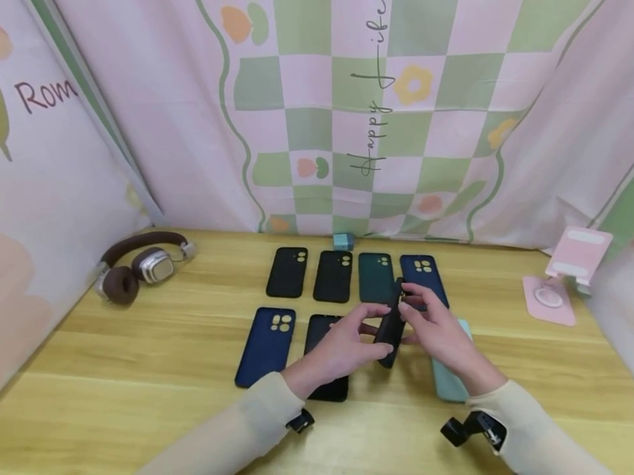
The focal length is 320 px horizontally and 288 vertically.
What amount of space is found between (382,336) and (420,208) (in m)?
0.340

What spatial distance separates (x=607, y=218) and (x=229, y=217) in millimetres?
766

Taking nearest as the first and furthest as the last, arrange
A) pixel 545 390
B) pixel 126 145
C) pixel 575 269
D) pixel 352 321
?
pixel 352 321 < pixel 545 390 < pixel 575 269 < pixel 126 145

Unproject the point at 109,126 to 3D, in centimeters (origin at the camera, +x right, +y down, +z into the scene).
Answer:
(-40.2, -24.1, 62.4)

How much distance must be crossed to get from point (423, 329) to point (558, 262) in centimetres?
35.6

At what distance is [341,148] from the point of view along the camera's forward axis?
1.914 ft

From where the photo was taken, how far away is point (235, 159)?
0.632 meters

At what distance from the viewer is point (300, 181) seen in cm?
66.1

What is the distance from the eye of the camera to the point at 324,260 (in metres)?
0.722

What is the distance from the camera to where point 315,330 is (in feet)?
1.900

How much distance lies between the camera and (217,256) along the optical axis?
0.738 m

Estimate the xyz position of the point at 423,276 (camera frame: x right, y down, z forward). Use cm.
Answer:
(23.2, 9.5, 68.0)

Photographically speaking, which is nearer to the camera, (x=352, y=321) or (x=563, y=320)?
(x=352, y=321)

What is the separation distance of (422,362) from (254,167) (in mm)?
512

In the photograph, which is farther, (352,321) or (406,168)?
(406,168)

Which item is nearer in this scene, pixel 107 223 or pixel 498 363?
pixel 498 363

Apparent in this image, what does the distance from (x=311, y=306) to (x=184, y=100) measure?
470 millimetres

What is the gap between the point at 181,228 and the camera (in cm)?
82.8

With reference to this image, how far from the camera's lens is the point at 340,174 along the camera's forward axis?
629 millimetres

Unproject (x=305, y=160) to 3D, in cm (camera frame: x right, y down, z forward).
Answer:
(-2.3, -17.0, 62.5)

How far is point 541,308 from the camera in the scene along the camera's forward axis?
1.981 ft

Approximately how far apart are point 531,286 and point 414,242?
0.855 ft

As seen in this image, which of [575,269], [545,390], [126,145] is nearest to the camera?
[545,390]
